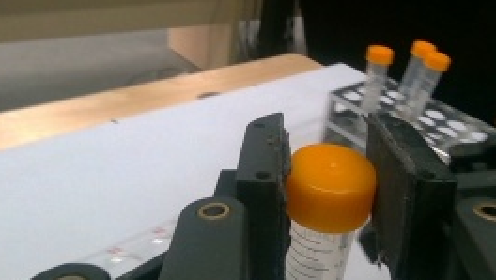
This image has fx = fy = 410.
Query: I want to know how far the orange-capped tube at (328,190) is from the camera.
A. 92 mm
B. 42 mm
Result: A
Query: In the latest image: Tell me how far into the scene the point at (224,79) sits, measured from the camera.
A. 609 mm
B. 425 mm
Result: A
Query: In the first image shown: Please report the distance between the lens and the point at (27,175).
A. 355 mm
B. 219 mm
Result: A
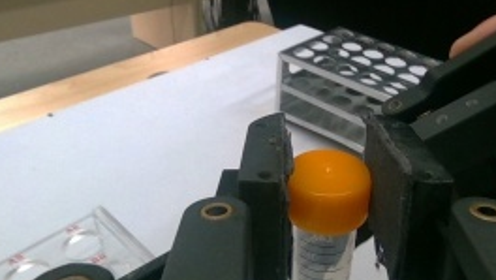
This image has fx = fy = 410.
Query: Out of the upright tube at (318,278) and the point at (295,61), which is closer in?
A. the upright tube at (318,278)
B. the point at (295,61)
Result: A
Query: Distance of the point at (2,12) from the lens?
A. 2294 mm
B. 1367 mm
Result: B
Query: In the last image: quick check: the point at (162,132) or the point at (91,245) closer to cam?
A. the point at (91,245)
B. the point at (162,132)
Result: A
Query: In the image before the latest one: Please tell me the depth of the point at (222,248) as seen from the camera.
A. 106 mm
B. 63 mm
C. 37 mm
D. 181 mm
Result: B
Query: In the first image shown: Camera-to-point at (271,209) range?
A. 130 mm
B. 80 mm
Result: B
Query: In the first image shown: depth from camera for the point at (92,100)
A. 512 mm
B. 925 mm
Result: A
